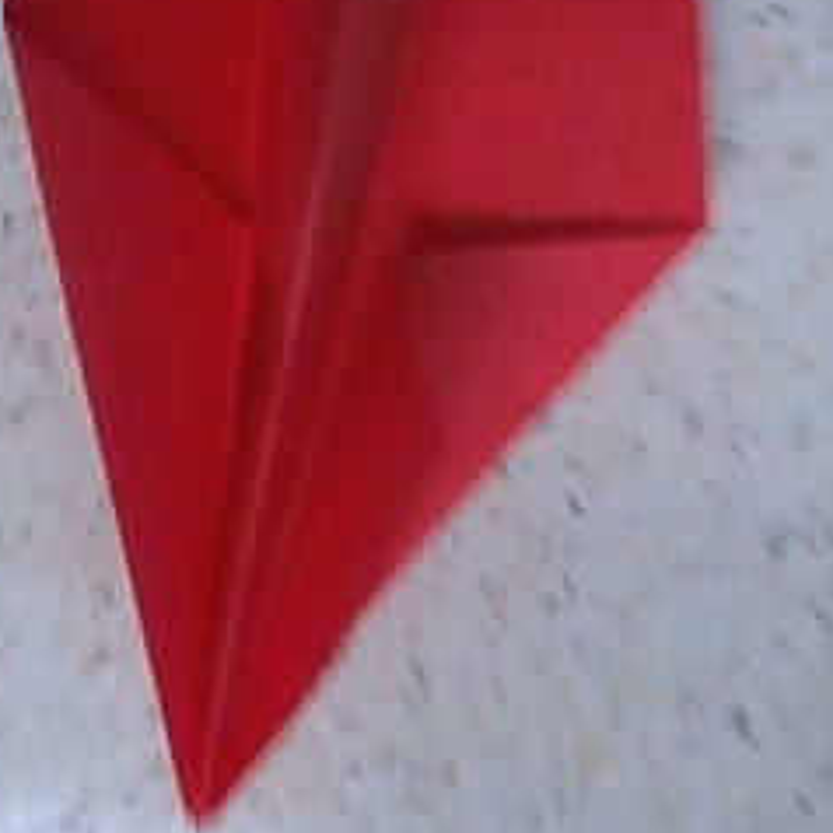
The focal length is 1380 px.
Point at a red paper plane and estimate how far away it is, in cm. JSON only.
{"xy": [351, 8], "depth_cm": 20.0}
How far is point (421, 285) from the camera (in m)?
0.21
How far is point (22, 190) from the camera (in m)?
0.21
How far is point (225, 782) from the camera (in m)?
0.23
